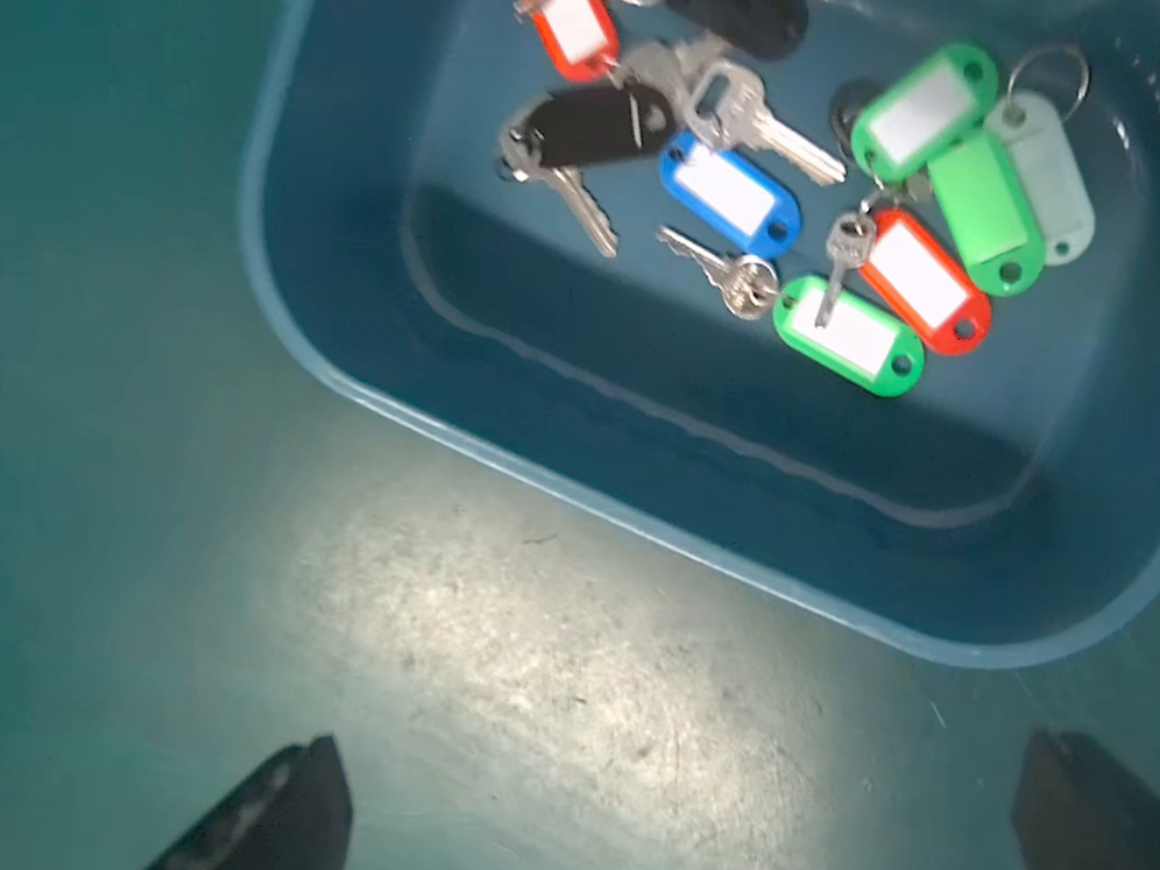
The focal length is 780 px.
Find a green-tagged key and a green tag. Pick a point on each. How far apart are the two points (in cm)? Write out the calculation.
Green-tagged key: at (867, 345), depth ≈ 24.3 cm
Green tag: at (975, 179), depth ≈ 23.5 cm
Gap across the image ≈ 5.5 cm
Depth gap = 24.3 − 23.5 = 0.8 cm
Total distance = √(gap across the image² + depth gap²) = √(5.5² + 0.8²) = 5.6 cm
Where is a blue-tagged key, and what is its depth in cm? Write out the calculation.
Location: (719, 184)
Edge pixels: (666, 147), (793, 242)
Size in the image = √((793 − 666)² + (242 − 147)²) = 159 px
Actual size ≈ 5.0 cm
Depth = focal length × actual size ÷ size in the image = 780 × 5.0 ÷ 159 = 24.5 cm
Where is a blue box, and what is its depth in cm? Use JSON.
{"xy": [983, 515], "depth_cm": 24.1}
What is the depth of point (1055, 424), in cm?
23.7
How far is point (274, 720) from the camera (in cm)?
28.1
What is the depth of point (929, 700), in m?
0.251
